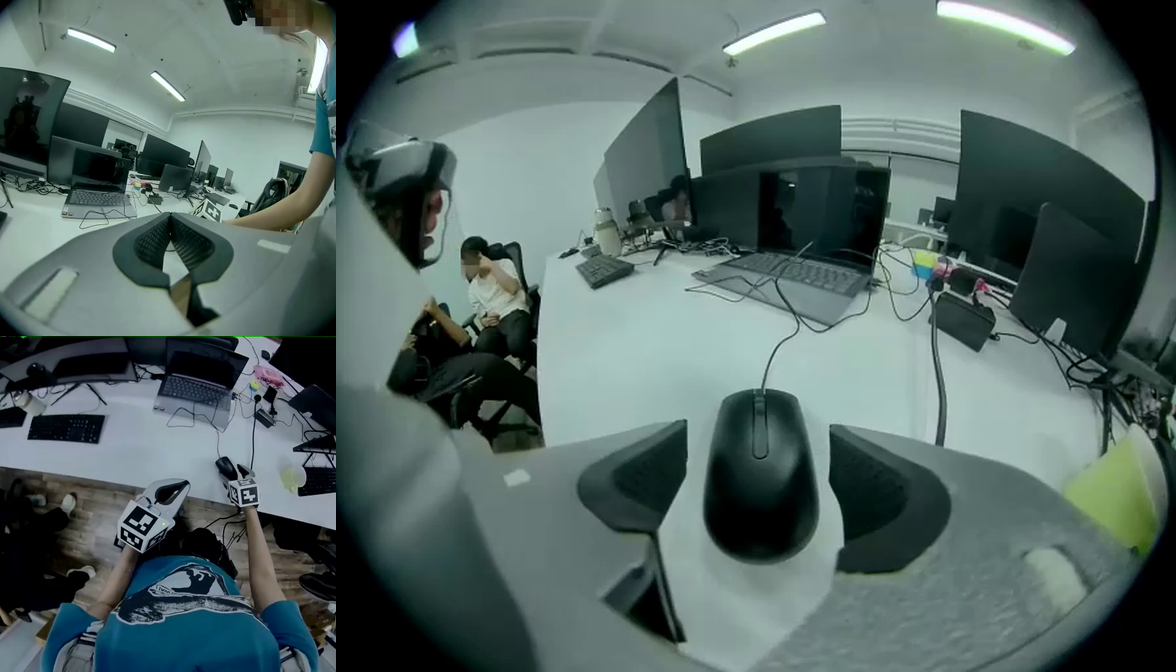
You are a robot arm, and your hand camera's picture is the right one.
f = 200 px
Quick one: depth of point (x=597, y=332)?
Point (x=597, y=332) sits about 10.0 in away.
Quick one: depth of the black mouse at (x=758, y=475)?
The black mouse at (x=758, y=475) sits about 3.4 in away.
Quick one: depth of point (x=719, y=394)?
Point (x=719, y=394) sits about 6.6 in away.
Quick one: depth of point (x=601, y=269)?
Point (x=601, y=269) sits about 19.0 in away.
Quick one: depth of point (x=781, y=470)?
Point (x=781, y=470) sits about 3.5 in away.
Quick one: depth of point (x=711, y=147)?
Point (x=711, y=147) sits about 25.2 in away.
